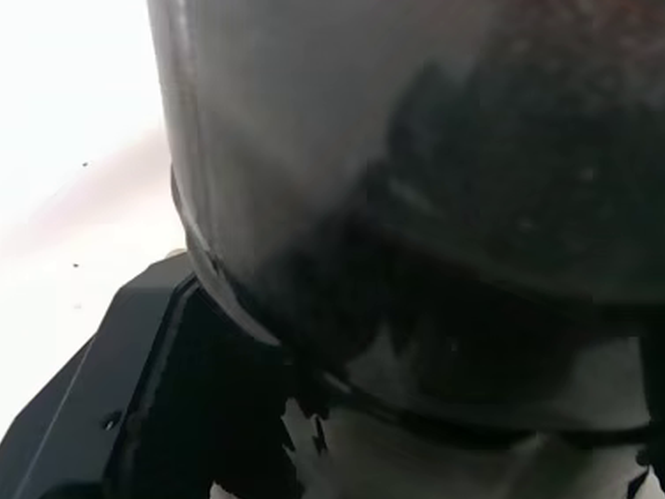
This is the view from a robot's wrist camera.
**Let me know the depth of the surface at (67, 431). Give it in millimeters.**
It's 62 mm away.

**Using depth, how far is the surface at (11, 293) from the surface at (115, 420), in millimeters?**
81 mm or so.

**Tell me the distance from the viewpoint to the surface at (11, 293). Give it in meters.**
I'd estimate 0.133 m.

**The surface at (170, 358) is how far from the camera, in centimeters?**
6.9 cm or so.

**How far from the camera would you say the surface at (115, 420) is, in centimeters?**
Close to 6.3 cm.

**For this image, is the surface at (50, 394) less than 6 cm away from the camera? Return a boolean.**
false

